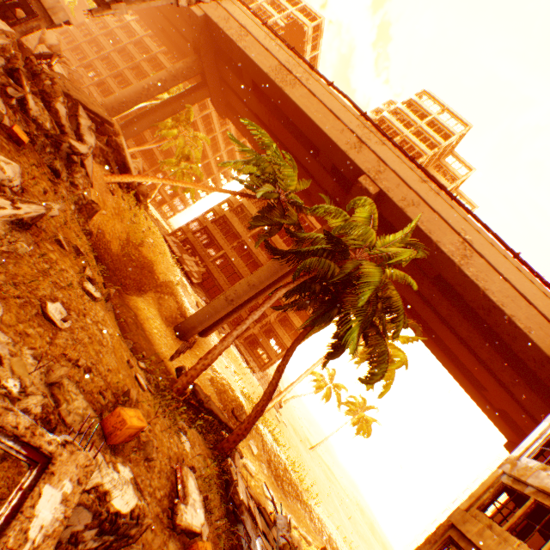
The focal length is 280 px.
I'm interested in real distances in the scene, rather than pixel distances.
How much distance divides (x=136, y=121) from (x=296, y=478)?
123ft

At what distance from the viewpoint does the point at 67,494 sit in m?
2.46

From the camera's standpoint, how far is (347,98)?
2172 cm

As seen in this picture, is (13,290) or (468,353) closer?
(13,290)

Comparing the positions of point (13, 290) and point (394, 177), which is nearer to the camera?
point (13, 290)

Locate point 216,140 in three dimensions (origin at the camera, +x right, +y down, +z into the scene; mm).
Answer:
(-11606, -26516, 54219)

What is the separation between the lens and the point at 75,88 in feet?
49.9

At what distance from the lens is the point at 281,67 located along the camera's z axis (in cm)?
2297

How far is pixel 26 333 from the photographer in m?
4.01

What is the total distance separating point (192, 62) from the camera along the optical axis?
94.9 feet

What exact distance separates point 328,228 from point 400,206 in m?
5.61

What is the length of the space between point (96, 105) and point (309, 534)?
2950 centimetres

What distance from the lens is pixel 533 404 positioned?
1908 centimetres

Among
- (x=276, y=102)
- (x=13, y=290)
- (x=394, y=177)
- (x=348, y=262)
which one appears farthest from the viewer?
(x=276, y=102)

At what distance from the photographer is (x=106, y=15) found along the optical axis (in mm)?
12891

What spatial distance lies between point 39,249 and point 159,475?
191 inches

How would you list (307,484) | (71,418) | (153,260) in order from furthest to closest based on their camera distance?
1. (307,484)
2. (153,260)
3. (71,418)

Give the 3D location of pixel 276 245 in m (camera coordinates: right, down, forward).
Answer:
(0.17, -3.98, 36.94)

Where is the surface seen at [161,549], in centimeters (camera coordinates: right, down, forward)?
(-176, 426, 426)

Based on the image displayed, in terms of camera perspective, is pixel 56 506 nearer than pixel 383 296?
Yes

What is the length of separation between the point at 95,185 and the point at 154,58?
4552 cm

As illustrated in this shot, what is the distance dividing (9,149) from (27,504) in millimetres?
7790

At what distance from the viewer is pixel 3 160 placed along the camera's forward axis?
5.53 metres
